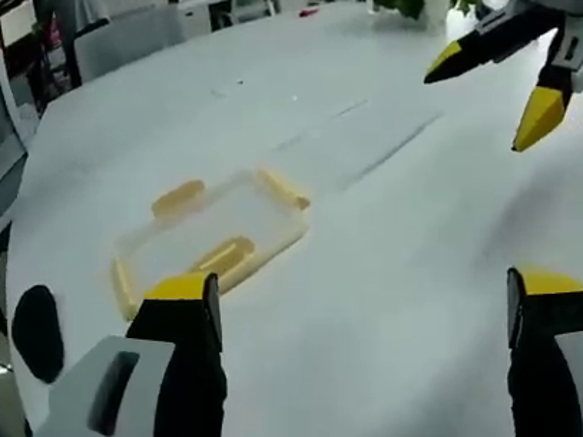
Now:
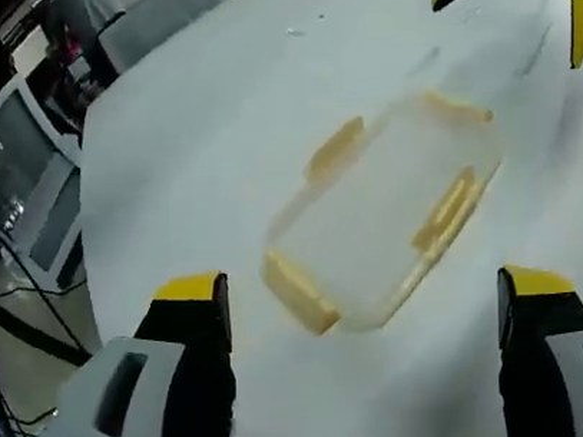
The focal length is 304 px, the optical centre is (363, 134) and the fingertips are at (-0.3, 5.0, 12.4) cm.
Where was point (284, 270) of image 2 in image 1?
[120, 274]
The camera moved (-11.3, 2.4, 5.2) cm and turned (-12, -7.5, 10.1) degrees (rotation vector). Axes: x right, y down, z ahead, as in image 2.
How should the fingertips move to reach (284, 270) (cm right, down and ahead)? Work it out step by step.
In image 1: (120, 274)
Lens distortion: too large to triangulate
Estimated depth: about 18.1 cm
Right of the camera: about -5.2 cm
Down from the camera: about 8.9 cm
Offset = (right, down, depth) - fingertips = (-5.2, 8.9, 18.1) - (-0.3, 5.0, 12.4) = (-4.9, 3.9, 5.7) cm
If I closed now, would that point be between the fingertips? no
